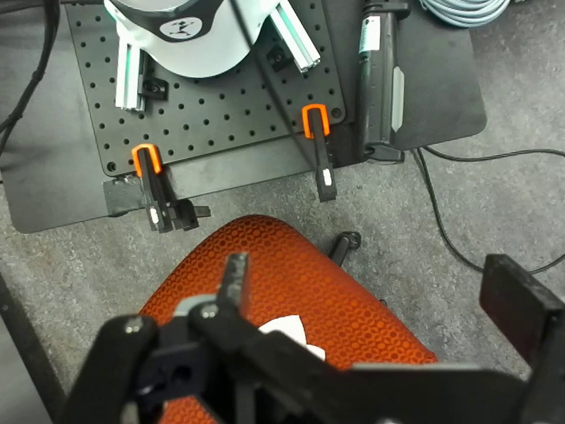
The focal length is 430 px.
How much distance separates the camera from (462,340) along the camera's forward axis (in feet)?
4.060

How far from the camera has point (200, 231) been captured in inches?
51.82

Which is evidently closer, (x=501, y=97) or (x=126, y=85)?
(x=126, y=85)

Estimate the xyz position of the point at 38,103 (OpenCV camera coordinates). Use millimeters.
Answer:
(-310, -138, 549)

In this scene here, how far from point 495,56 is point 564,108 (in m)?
0.237

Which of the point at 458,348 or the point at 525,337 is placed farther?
the point at 458,348

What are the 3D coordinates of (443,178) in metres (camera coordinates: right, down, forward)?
(0.458, -0.095, 1.233)

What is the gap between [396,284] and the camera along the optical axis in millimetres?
1253

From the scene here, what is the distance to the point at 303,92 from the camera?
508 millimetres

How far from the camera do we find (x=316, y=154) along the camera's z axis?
49.4cm

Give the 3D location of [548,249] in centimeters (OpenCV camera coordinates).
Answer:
(74.3, 10.7, 121.3)

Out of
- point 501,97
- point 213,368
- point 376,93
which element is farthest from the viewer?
point 501,97

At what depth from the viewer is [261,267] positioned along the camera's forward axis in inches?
31.23

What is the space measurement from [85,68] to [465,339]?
46.23 inches

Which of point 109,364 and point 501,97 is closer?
point 109,364

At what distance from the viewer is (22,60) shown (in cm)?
55.2

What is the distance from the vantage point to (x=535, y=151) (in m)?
1.208

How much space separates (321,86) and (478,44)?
0.922 metres

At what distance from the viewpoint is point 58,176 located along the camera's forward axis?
55.2 centimetres

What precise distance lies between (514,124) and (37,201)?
118.8 centimetres

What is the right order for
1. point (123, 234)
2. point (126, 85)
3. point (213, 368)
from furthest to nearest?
point (123, 234) → point (126, 85) → point (213, 368)

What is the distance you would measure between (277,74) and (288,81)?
1.6 cm

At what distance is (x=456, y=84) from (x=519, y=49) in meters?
0.887
